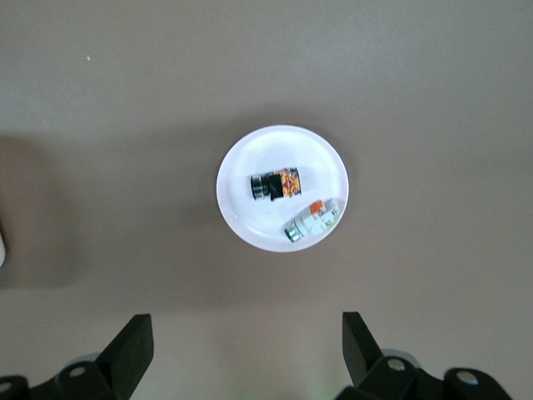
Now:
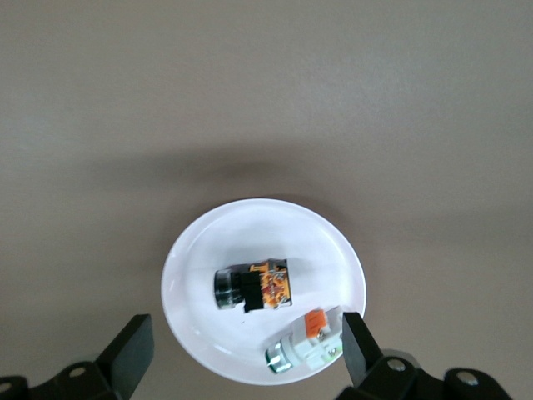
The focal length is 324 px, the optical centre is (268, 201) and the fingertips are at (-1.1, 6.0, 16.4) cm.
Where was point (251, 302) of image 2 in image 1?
[275, 194]
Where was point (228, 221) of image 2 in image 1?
[258, 143]
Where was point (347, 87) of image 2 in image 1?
[333, 49]
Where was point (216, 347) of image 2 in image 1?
[251, 230]
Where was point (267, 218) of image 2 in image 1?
[284, 140]
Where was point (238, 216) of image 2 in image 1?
[264, 139]
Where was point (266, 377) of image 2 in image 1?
[286, 246]
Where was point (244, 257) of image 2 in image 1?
[268, 167]
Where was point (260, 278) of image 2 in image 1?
[281, 177]
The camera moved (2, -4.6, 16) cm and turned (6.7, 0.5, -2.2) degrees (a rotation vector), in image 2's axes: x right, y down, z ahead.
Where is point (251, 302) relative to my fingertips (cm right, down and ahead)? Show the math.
In image 1: (275, 194)
Lens distortion: small
Corrected for the turn = (275, 194) rotated by (-6.7, -0.5, 2.2) degrees = (272, 232)
Parallax in y = 232 - 302 = -70 px
Pixels from centre = 232 - 201 = 31 px
Depth = (focal length * move down - pixels from centre * move ahead) / parallax = (324 * (-4.6) - 31 * 16) / (-70) = (-1490.4 - 496) / (-70) = -1986.4 / (-70) = 28.4 cm
Right of the camera = (x - centre x) * depth / focal length = (251 - 268) * 28.4 / 324 = -1.5 cm
Down from the camera = (y - centre y) * depth / focal length = (302 - 201) * 28.4 / 324 = 8.9 cm
From the fingertips = (right, down, depth) - fingertips = (-1.5, 8.9, 28.4) - (-1.1, 6.0, 16.4) = (-0.4, 2.9, 12.0) cm
Is that point where the fingertips would close? no
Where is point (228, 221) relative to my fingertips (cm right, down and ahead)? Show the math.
In image 1: (258, 143)
Lens distortion: small
Corrected for the turn = (258, 143) rotated by (-6.7, -0.5, 2.2) degrees = (257, 181)
Parallax in y = 181 - 221 = -40 px
Pixels from centre = 181 - 201 = -20 px
Depth = (focal length * move down - pixels from centre * move ahead) / parallax = (324 * (-4.6) - (-20) * 16) / (-40) = (-1490.4 - (-320)) / (-40) = -1170.4 / (-40) = 29.3 cm
Right of the camera = (x - centre x) * depth / focal length = (228 - 268) * 29.3 / 324 = -3.6 cm
Down from the camera = (y - centre y) * depth / focal length = (221 - 201) * 29.3 / 324 = 1.8 cm
From the fingertips = (right, down, depth) - fingertips = (-3.6, 1.8, 29.3) - (-1.1, 6.0, 16.4) = (-2.5, -4.2, 12.9) cm
Is that point where the fingertips would close? no
